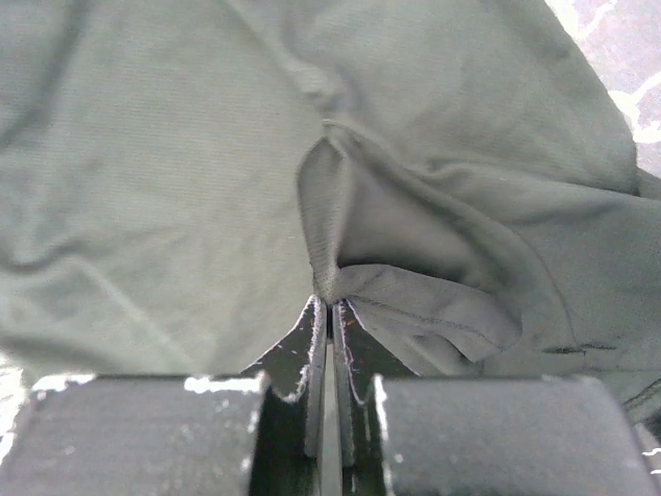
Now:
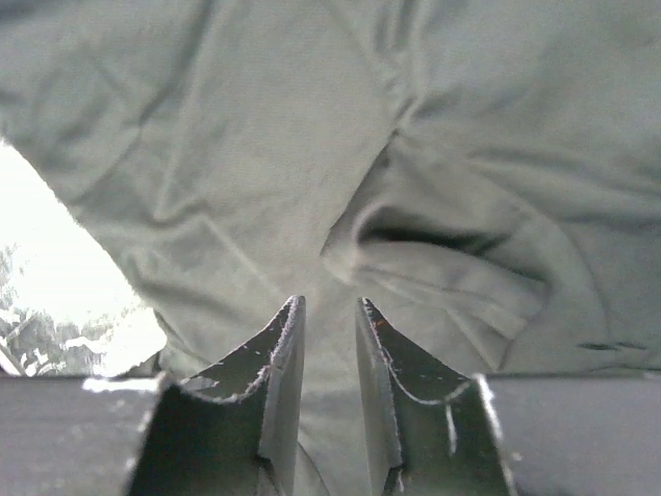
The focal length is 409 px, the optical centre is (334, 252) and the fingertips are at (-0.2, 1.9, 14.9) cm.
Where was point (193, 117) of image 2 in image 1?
[61, 145]
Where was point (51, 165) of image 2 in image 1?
out of view
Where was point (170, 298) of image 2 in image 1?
[41, 354]
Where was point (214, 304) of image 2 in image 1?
[96, 359]
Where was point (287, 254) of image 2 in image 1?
[177, 298]
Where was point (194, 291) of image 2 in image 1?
[71, 344]
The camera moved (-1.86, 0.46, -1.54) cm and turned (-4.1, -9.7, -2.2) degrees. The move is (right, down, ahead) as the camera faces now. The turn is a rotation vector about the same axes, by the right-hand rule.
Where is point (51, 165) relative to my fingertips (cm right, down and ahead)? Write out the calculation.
In image 1: out of view, so can't triangulate
Depth ≈ 27.7 cm
Right of the camera ≈ -19.4 cm
Down from the camera ≈ -6.0 cm
From the fingertips = (right, down, depth) - fingertips = (-19.4, -6.0, 27.7) - (-0.2, 1.9, 14.9) = (-19.2, -7.9, 12.8) cm
Would the fingertips close on that exact spot? no
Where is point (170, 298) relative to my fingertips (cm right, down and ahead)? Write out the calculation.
In image 1: (41, 354)
Lens distortion: small, but the shift is too small to rely on once the turn is undone
Depth ≈ 28.2 cm
Right of the camera = (x - centre x) * depth / focal length = (170 - 334) * 28.2 / 409 = -11.3 cm
Down from the camera = (y - centre y) * depth / focal length = (298 - 252) * 28.2 / 409 = 3.2 cm
From the fingertips = (right, down, depth) - fingertips = (-11.3, 3.2, 28.2) - (-0.2, 1.9, 14.9) = (-11.1, 1.3, 13.3) cm
Would the fingertips close on that exact spot? no
